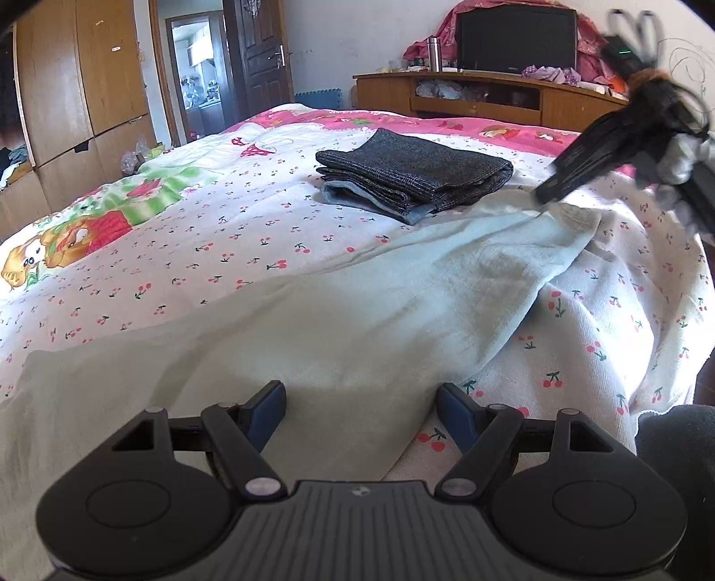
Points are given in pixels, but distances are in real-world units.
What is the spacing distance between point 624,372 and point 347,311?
16.1cm

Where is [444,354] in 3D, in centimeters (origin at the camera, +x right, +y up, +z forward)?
(4.0, -2.1, 15.3)

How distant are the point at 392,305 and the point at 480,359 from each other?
2.26 inches

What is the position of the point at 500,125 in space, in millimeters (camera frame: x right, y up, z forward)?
(335, 437, 659)

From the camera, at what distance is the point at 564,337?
150 millimetres

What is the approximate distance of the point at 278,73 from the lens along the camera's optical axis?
196.1 centimetres

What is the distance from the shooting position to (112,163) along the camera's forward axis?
4.734ft

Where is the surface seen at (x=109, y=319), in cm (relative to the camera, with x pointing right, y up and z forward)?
(-20.3, -0.9, 21.6)

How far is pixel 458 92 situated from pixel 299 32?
1620 millimetres

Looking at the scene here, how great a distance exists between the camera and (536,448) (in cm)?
8.3

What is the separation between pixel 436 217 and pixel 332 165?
0.484ft

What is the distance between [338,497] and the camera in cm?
5.6

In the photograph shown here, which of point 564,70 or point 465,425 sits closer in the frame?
point 465,425

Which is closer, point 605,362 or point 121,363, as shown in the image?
point 605,362

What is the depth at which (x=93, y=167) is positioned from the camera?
4.458ft

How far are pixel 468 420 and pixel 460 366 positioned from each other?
48 mm

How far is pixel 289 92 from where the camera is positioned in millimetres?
1998

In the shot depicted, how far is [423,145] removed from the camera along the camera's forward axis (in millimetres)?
446

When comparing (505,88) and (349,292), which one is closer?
(349,292)

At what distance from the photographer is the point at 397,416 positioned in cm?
13.1

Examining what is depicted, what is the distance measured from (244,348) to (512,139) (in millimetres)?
700

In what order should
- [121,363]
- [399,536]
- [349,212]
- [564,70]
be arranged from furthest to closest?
[564,70]
[349,212]
[121,363]
[399,536]

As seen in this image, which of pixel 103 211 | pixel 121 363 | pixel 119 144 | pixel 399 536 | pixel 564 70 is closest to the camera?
pixel 399 536
